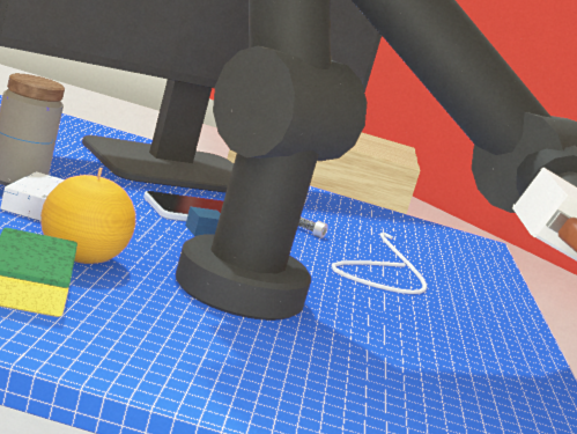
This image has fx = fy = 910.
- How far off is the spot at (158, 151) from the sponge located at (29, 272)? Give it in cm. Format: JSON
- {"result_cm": 55.2}
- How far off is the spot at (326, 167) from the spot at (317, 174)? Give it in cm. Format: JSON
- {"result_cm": 3.3}
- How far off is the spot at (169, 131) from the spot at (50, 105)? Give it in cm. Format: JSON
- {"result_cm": 28.2}
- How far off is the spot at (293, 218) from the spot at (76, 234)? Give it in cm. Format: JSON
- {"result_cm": 18.4}
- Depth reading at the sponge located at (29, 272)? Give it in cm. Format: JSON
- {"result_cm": 67.2}
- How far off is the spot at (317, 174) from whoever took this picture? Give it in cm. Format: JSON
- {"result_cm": 255.5}
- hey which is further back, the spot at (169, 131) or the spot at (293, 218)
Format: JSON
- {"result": "spot at (169, 131)"}
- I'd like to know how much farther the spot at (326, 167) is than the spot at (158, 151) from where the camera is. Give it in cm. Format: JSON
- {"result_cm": 134.0}
